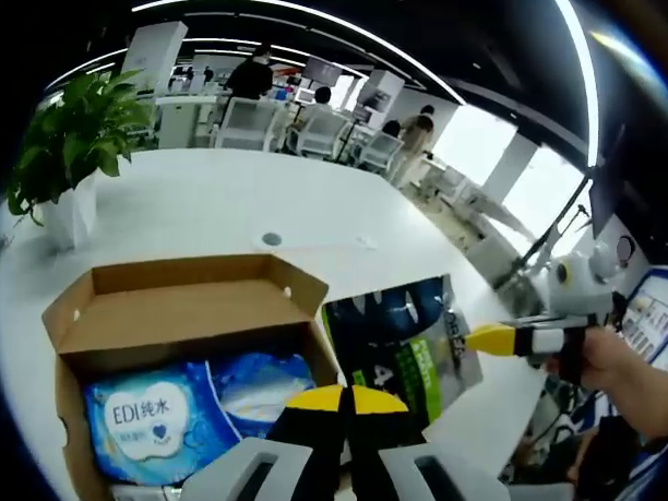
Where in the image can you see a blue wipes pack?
(166, 413)

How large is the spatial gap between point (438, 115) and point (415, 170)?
6.141ft

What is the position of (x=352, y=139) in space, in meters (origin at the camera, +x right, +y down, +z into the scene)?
(0.260, -1.779, 3.370)

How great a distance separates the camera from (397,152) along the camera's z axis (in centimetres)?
301.2

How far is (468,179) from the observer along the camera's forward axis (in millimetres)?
3864

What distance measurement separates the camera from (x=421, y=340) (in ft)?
0.51

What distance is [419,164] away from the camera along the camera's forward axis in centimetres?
395.5

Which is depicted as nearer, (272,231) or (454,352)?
(454,352)

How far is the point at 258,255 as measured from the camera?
0.34m

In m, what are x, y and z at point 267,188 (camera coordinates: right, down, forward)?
(-0.186, -0.178, 0.621)

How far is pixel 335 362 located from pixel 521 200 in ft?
15.23

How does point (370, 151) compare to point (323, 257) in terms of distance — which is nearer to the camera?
point (323, 257)

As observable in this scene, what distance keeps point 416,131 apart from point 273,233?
3.10 meters

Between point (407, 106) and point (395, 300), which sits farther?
point (407, 106)

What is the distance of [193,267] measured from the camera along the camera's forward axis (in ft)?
0.94

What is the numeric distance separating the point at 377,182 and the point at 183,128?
8.429ft

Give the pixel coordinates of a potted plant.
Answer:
(69, 134)

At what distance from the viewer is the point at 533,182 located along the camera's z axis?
2.92 m

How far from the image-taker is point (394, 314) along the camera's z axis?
157 millimetres

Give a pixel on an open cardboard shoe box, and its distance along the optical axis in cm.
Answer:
(183, 309), 21.7 cm
